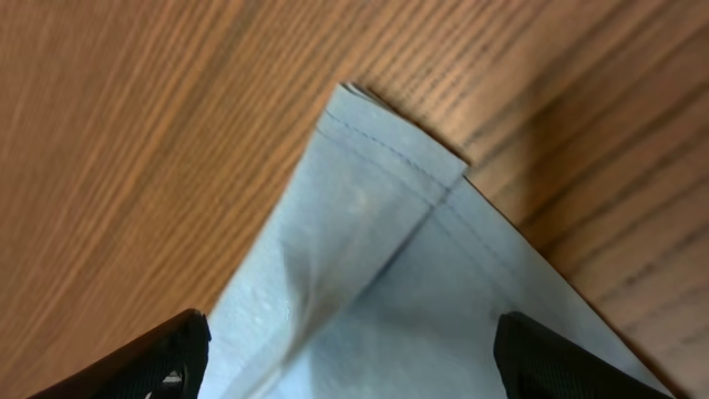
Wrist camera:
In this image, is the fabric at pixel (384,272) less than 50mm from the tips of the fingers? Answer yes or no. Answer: yes
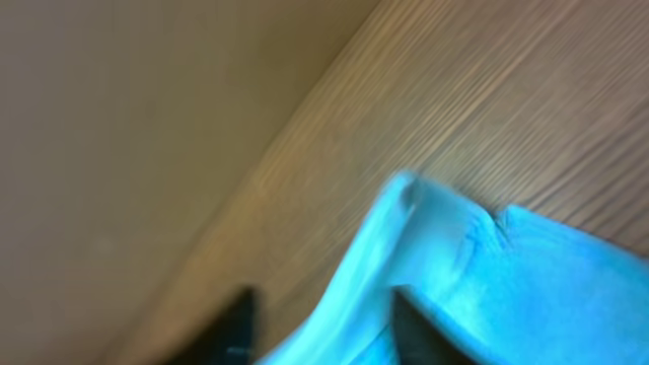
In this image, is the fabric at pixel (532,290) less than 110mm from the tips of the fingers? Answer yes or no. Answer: no
